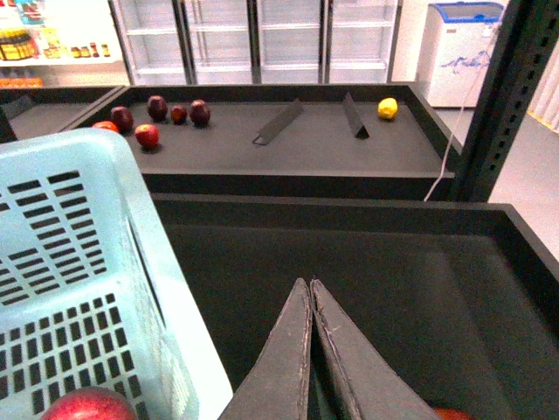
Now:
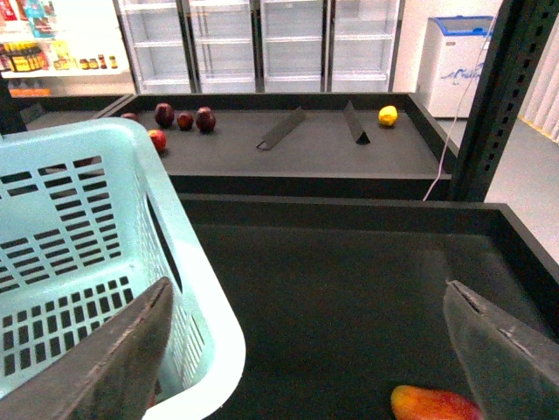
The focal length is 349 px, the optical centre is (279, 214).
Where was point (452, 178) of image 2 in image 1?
[455, 177]
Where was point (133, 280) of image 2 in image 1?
[120, 298]
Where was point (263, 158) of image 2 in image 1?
[259, 154]
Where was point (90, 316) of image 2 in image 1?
[73, 338]
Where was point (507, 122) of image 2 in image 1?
[515, 121]
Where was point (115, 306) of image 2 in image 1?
[101, 327]
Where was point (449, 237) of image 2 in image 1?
[451, 239]
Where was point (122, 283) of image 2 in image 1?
[108, 300]
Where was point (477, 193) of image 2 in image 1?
[481, 193]
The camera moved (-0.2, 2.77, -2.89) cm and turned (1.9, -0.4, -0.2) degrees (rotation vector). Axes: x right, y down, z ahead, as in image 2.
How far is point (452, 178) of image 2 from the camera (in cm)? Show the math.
Same point in image 1: (455, 177)
Lens distortion: small
Without the rotation = (455, 177) rotated by (-1.9, 0.4, 0.2) degrees = (458, 189)
Disparity in y = 189 - 178 = 11 px
Pixels from centre = 189 - 214 = -25 px
Depth = (focal length * move down - pixels from centre * move ahead) / disparity = (349 * 2.77 - (-25) * (-2.89)) / 11 = (966.73 - 72.25) / 11 = 894.48 / 11 = 81.3 cm
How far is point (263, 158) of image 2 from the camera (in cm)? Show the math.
Same point in image 1: (259, 154)
Lens distortion: small
Without the rotation = (259, 154) rotated by (-1.9, 0.4, 0.2) degrees = (262, 166)
Disparity in y = 166 - 158 = 8 px, too small to triangulate
Estimated depth ~ 111.1 cm
